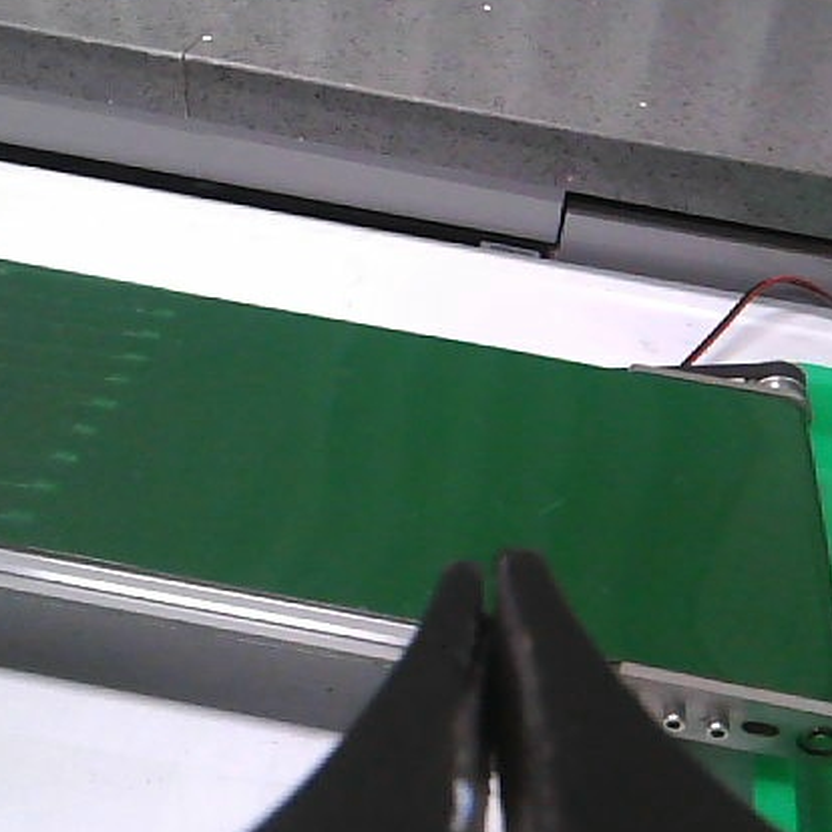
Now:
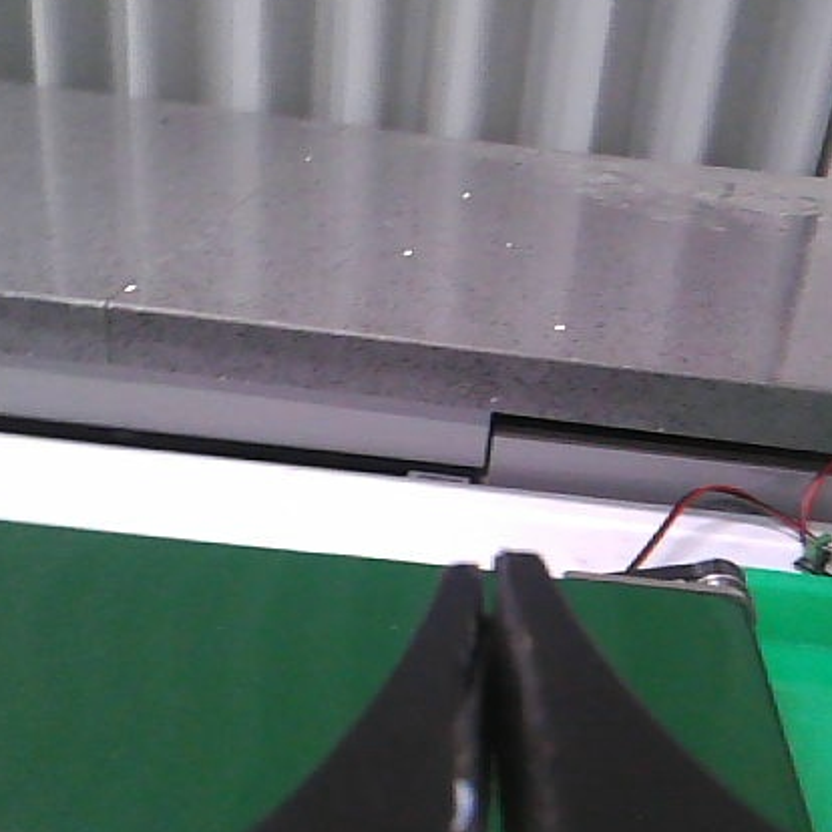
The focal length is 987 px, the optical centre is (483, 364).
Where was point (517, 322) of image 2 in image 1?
[600, 96]
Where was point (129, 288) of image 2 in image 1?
[205, 39]
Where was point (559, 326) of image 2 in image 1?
[642, 103]
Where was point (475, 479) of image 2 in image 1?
[545, 253]
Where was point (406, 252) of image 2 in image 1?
[486, 6]
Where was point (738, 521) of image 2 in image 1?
[804, 312]
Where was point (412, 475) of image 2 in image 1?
[484, 245]
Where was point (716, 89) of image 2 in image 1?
out of view
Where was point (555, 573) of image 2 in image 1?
[618, 355]
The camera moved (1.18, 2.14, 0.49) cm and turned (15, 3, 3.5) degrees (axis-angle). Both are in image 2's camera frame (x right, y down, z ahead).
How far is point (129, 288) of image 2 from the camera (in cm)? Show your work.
Match in image 1: (205, 39)
Lens distortion: small
Without the rotation = (205, 39) rotated by (-15, -3, -3.5) degrees = (152, 324)
Disparity in y = 324 - 288 = 36 px
Pixels from centre = 324 - 364 = -40 px
Depth = (focal length * move down - pixels from centre * move ahead) / disparity = (987 * 2.14 - (-40) * 0.49) / 36 = (2112.18 - (-19.6)) / 36 = 2131.78 / 36 = 59.2 cm
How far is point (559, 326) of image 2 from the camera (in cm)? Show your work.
Match in image 1: (642, 103)
Lens distortion: small
Without the rotation = (642, 103) rotated by (-15, -3, -3.5) degrees = (577, 361)
Disparity in y = 361 - 326 = 35 px
Pixels from centre = 361 - 364 = -3 px
Depth = (focal length * move down - pixels from centre * move ahead) / disparity = (987 * 2.14 - (-3) * 0.49) / 35 = (2112.18 - (-1.47)) / 35 = 2113.65 / 35 = 60.4 cm
